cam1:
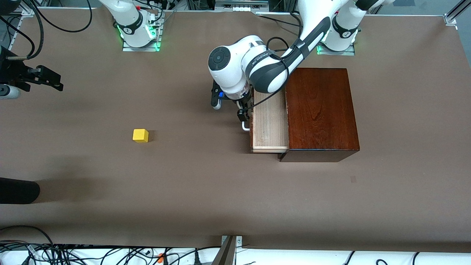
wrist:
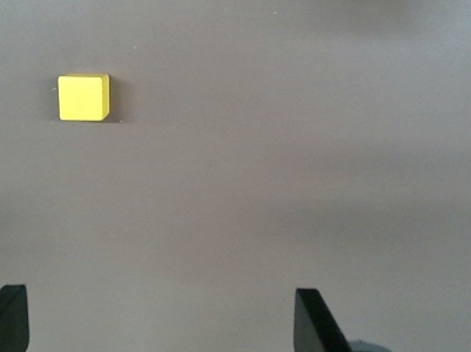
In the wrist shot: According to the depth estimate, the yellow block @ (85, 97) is 50.7 centimetres from the camera.
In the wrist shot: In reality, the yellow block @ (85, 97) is 5.9 centimetres wide.
